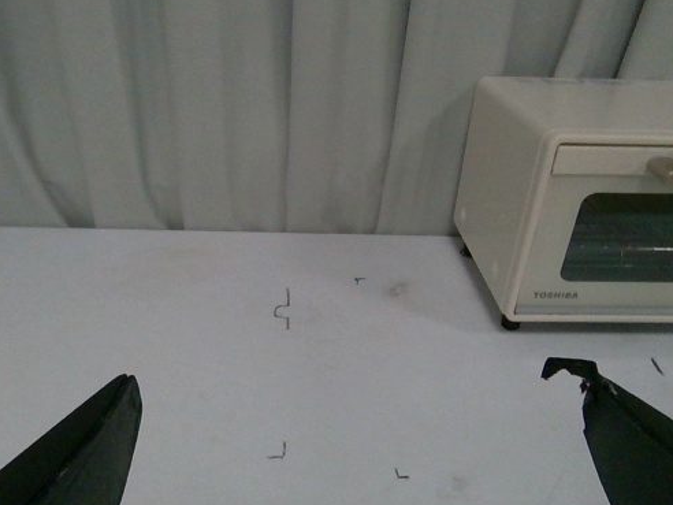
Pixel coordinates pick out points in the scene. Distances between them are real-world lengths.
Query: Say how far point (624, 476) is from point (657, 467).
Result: Just about 8 millimeters.
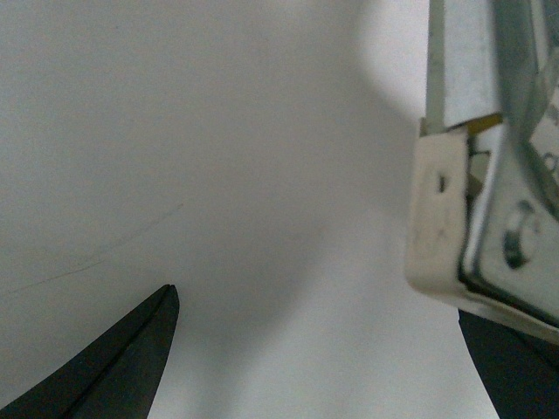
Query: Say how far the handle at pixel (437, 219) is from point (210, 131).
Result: Just about 74 millimeters.
